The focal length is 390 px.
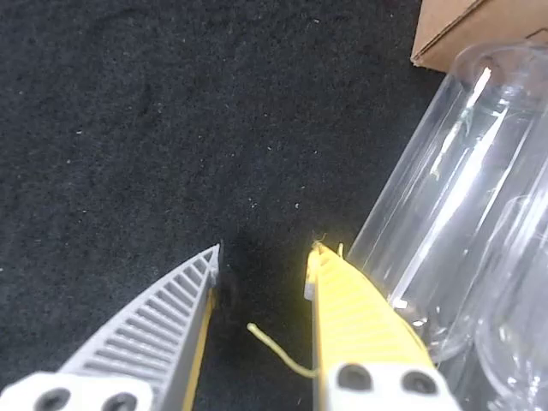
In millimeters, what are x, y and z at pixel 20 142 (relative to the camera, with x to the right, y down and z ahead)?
(-91, -22, 145)

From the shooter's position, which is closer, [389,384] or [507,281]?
[389,384]

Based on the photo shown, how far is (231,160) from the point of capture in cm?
15.3

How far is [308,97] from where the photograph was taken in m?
0.157

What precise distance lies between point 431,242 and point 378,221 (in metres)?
0.022

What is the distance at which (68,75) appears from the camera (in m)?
0.148

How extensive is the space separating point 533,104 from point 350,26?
7.9cm

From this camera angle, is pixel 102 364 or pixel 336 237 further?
pixel 336 237

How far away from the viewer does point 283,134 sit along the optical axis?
155mm

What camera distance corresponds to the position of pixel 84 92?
14.8 cm

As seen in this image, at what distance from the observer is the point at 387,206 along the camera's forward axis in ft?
0.515

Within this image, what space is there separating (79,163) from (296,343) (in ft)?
0.354

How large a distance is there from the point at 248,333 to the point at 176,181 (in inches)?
2.57

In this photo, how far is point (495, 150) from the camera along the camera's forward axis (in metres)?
0.155

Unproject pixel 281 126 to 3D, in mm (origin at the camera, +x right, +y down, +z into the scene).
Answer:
(6, -30, 155)

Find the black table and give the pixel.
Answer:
(129, 128)

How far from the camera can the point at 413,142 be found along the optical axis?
159 millimetres
